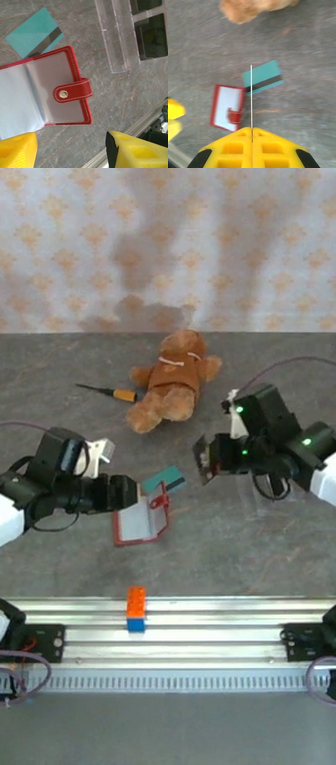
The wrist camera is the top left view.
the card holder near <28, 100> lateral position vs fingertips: left: 5.8 cm
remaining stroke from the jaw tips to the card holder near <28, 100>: 9.3 cm
